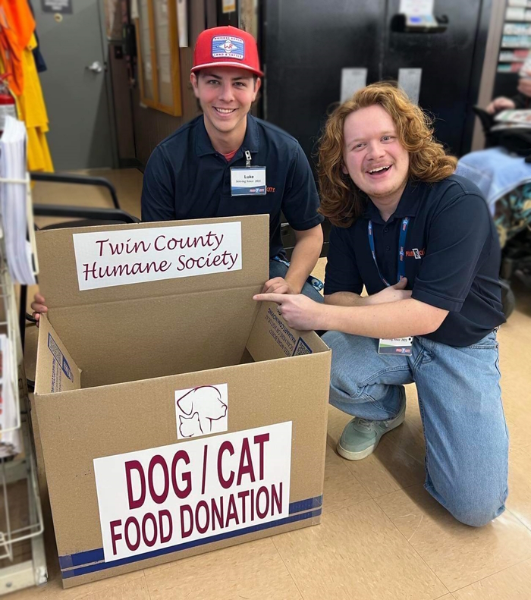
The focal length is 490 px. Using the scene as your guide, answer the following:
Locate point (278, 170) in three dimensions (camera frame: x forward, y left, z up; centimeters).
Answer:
(137, -4, 37)

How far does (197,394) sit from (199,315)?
413 mm

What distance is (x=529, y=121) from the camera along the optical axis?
1.64m

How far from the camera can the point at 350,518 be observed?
1.07 m

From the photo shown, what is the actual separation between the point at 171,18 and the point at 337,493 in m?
1.43

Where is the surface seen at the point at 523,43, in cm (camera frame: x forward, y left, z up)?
(168, -89, 89)

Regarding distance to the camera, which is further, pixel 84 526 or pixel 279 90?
pixel 279 90

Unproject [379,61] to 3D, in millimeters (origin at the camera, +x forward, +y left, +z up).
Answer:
(2119, -496, 1036)

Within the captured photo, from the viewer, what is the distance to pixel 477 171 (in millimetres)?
1845

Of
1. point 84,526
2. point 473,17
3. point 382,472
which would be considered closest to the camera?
point 84,526

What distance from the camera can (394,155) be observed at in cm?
102

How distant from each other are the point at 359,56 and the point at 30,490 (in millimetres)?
2023

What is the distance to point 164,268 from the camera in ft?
3.59

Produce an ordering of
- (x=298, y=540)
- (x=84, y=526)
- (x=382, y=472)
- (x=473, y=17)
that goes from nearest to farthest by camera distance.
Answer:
(x=84, y=526), (x=298, y=540), (x=382, y=472), (x=473, y=17)

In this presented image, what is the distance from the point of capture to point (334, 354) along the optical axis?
1235 millimetres

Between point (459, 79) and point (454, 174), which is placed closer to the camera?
point (454, 174)

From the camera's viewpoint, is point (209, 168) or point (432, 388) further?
point (209, 168)

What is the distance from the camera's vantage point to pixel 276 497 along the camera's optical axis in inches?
38.2

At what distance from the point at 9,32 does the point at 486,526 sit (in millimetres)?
1769

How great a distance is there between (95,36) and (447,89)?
1.55 m

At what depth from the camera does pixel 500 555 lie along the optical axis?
3.25ft

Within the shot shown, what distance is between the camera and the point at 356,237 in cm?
119

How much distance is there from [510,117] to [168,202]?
4.04 ft
